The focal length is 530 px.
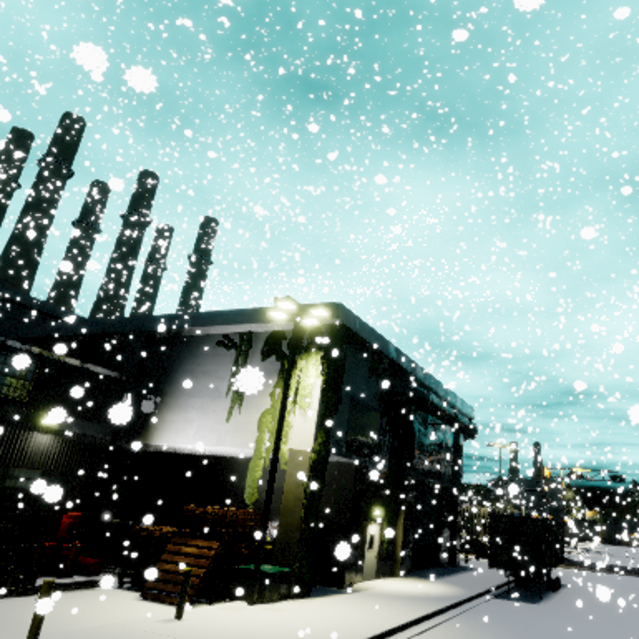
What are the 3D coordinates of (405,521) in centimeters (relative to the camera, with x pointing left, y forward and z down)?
(-470, 2780, 1064)

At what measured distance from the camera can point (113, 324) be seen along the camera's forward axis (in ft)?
90.5

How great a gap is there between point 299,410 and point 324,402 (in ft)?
3.29

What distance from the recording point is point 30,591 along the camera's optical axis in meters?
17.6

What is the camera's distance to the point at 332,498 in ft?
77.3

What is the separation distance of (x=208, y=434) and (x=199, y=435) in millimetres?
429

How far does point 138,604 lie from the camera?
17245mm

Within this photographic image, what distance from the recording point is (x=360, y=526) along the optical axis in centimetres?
2452

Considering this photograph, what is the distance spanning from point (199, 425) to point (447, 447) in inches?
749

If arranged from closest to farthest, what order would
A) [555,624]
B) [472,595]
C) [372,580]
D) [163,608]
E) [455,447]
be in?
[163,608] → [555,624] → [472,595] → [372,580] → [455,447]

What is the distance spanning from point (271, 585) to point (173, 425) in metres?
9.18

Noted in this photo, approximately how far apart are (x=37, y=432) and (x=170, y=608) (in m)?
8.96

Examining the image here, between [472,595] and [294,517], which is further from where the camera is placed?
[472,595]

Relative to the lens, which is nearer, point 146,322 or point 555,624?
point 555,624

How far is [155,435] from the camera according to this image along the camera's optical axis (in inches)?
988

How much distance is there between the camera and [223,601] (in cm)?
1836

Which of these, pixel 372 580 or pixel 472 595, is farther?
pixel 372 580

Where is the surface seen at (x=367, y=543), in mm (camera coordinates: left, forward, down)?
(-2442, 25121, 10493)

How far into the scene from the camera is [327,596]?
1993 centimetres

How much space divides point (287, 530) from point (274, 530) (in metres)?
5.74

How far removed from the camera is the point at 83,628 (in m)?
13.5

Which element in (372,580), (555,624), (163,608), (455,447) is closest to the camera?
(163,608)

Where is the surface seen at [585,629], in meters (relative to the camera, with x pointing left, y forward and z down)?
(-9.55, 18.21, 11.14)
